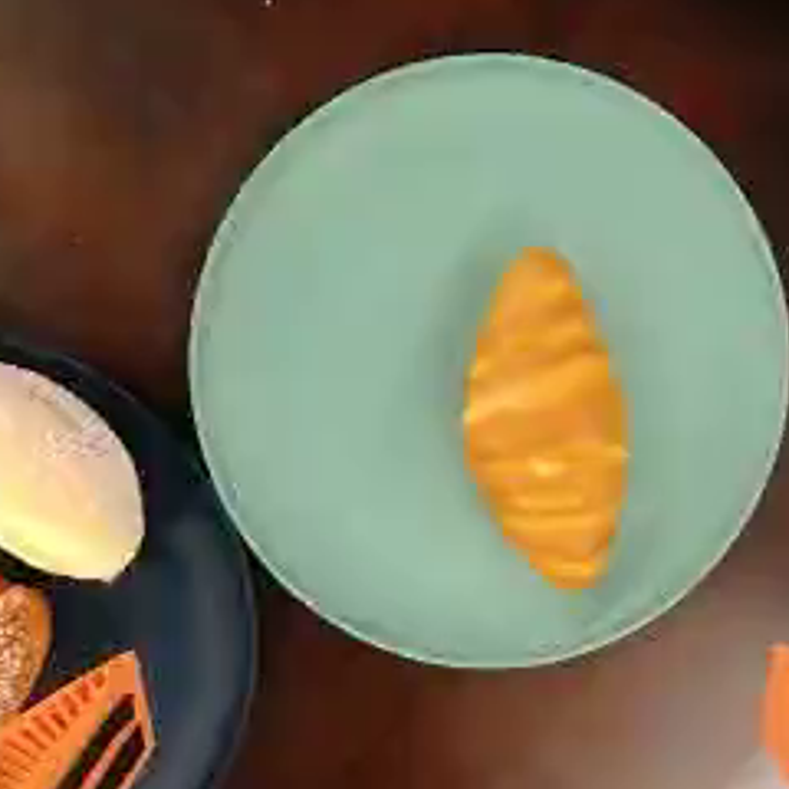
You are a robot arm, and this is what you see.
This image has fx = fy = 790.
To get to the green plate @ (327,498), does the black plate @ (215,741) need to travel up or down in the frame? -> up
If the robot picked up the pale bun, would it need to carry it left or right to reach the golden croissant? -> right
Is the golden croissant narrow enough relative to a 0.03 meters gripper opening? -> No
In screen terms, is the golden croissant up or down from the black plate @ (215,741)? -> up
